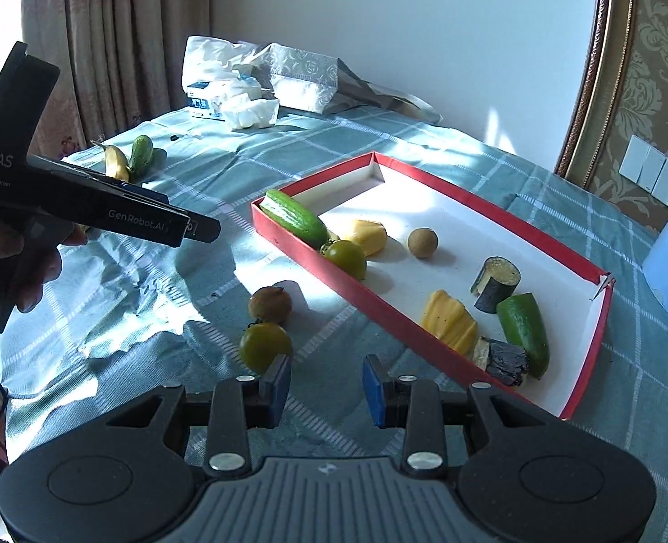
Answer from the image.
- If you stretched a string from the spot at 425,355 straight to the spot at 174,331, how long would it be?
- 18.6 centimetres
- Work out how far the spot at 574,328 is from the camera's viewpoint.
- 24.9 centimetres
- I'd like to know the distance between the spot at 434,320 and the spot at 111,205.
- 21.2 centimetres
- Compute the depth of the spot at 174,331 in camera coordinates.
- 23.3 centimetres
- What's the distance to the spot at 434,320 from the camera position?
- 22.5 centimetres
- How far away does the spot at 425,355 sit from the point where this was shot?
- 22.5 centimetres
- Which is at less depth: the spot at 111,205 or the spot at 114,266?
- the spot at 111,205
